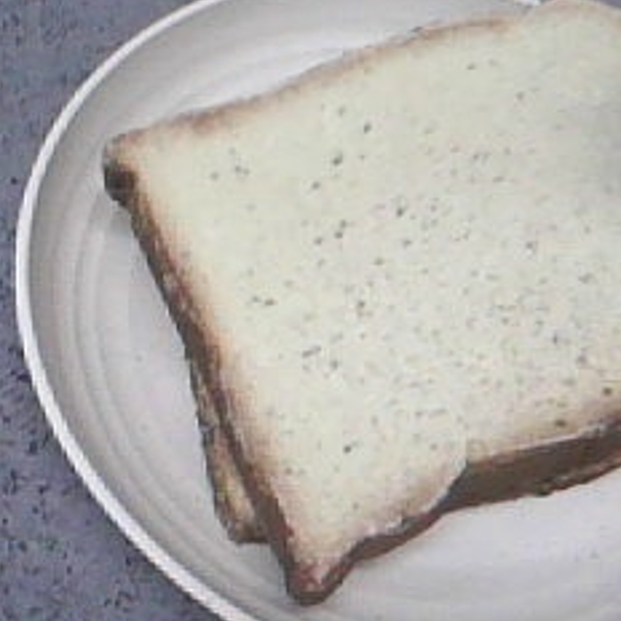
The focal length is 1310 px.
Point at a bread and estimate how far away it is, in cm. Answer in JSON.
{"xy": [453, 260], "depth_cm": 28.6}
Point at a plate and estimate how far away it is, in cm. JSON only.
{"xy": [523, 600], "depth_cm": 28.9}
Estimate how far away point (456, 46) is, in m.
0.315
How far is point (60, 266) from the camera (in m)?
0.312
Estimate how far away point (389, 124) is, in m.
0.303
